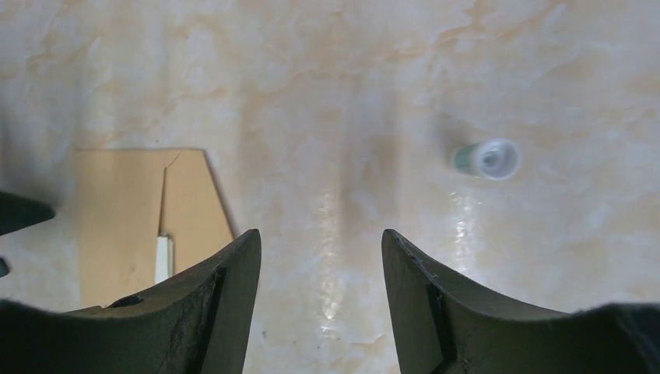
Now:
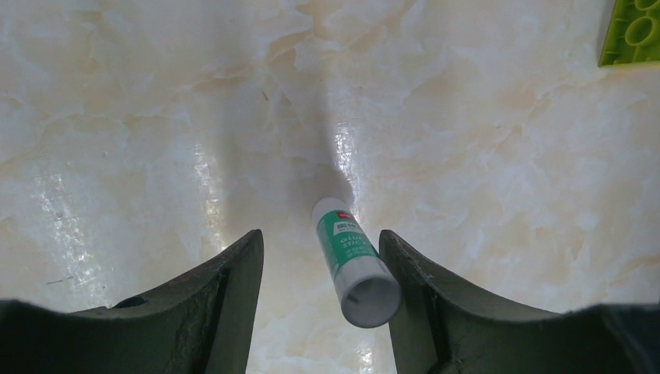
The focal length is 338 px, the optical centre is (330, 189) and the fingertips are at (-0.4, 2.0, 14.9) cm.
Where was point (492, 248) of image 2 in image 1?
[616, 223]
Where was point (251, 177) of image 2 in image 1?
[408, 122]
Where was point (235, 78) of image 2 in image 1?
[412, 54]
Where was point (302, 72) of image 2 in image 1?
[459, 53]
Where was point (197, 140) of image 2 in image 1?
[380, 93]
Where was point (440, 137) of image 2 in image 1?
[568, 111]
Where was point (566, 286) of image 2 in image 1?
out of view
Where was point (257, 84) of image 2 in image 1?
[426, 59]
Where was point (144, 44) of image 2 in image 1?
[361, 30]
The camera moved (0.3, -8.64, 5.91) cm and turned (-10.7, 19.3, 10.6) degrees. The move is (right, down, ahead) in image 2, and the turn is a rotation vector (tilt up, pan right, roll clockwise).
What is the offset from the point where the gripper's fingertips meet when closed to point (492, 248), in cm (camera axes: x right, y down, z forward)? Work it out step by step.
Match in image 1: (616, 223)
Lens distortion: small
With the camera's turn undone = (616, 223) rotated by (10.7, -19.3, -10.6) degrees = (457, 124)
Parallax in y = 124 − 248 = -124 px
Pixels from centre = 124 − 189 = -65 px
Depth = (focal length × move down − pixels from centre × move ahead) ÷ parallax = (338 × (-8.64) − (-65) × 5.91) ÷ (-124) = (-2920.32 − (-384.15)) ÷ (-124) = -2536.17 ÷ (-124) = 20.5 cm
Right of the camera = (x − centre x) × depth ÷ focal length = (492 − 330) × 20.5 ÷ 338 = 9.8 cm
Down from the camera = (y − centre y) × depth ÷ focal length = (248 − 189) × 20.5 ÷ 338 = 3.6 cm
From the fingertips = (right, down, depth) − fingertips = (9.8, 3.6, 20.5) − (-0.4, 2.0, 14.9) = (10.2, 1.6, 5.6) cm
Would the fingertips close on that exact spot? no
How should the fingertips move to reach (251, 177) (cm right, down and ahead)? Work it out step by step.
Match in image 1: (408, 122)
Lens distortion: small
With the camera's turn undone = (408, 122) rotated by (10.7, -19.3, -10.6) degrees = (274, 51)
Parallax in y = 51 − 177 = -126 px
Pixels from centre = 51 − 189 = -138 px
Depth = (focal length × move down − pixels from centre × move ahead) ÷ parallax = (338 × (-8.64) − (-138) × 5.91) ÷ (-126) = (-2920.32 − (-815.58)) ÷ (-126) = -2104.74 ÷ (-126) = 16.7 cm
Right of the camera = (x − centre x) × depth ÷ focal length = (251 − 330) × 16.7 ÷ 338 = -3.9 cm
Down from the camera = (y − centre y) × depth ÷ focal length = (177 − 189) × 16.7 ÷ 338 = -0.6 cm
From the fingertips = (right, down, depth) − fingertips = (-3.9, -0.6, 16.7) − (-0.4, 2.0, 14.9) = (-3.5, -2.6, 1.8) cm
Would the fingertips close on that exact spot? no
